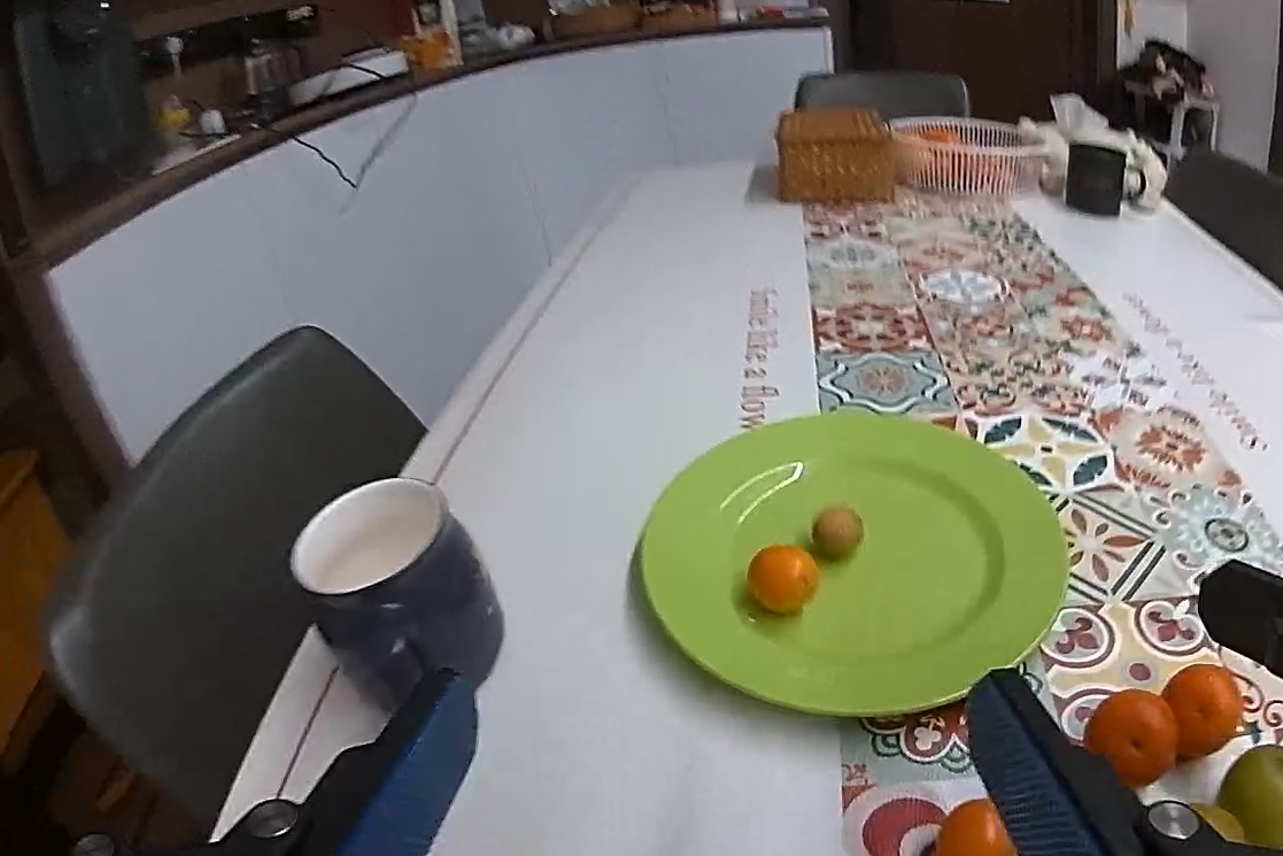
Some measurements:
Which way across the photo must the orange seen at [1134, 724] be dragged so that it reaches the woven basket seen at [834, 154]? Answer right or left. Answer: left
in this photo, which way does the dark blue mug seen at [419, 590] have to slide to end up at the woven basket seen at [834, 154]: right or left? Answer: right
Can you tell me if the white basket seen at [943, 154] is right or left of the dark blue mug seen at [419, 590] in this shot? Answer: right
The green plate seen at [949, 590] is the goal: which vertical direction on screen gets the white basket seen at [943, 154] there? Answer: down
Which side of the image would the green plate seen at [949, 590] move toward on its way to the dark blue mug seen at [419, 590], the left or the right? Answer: left
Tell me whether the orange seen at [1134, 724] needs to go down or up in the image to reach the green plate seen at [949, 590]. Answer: up
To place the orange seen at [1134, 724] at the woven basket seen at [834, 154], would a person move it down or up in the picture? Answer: up
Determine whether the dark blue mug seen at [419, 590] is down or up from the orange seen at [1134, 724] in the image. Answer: up
